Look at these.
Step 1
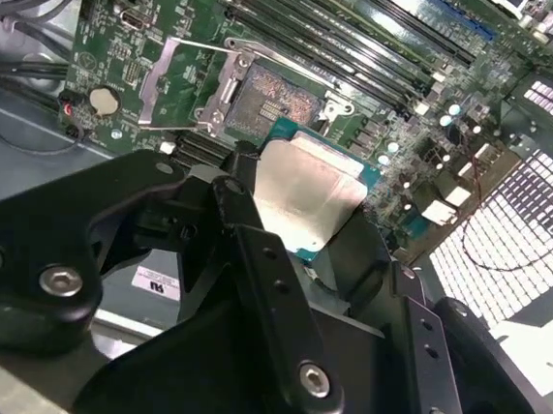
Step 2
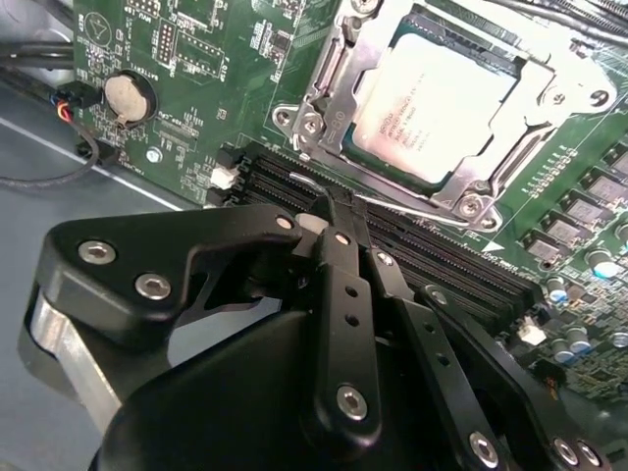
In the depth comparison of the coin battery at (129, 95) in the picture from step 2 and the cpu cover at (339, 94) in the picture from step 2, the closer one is the cpu cover.
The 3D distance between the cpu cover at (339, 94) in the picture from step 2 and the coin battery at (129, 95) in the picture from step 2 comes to 9.1 cm.
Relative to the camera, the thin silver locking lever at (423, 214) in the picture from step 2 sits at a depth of 16.2 cm.
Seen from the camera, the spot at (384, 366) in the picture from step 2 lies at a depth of 8.5 cm.
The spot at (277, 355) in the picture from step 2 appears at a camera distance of 7.4 cm.
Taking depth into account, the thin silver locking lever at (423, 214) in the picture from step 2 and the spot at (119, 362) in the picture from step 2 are 12.9 cm apart.
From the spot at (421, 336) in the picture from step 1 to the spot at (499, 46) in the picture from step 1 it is 24.8 cm.
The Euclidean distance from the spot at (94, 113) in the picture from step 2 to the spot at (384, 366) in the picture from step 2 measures 17.6 cm.
